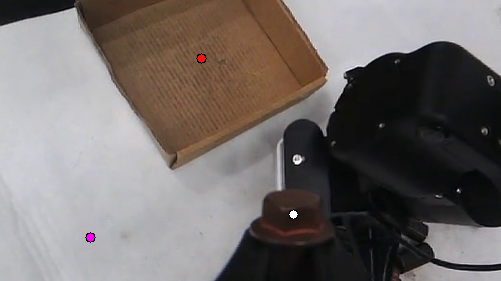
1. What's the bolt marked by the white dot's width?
Close to 1.6 centimetres.
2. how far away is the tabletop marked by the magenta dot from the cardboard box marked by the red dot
~17.7 centimetres
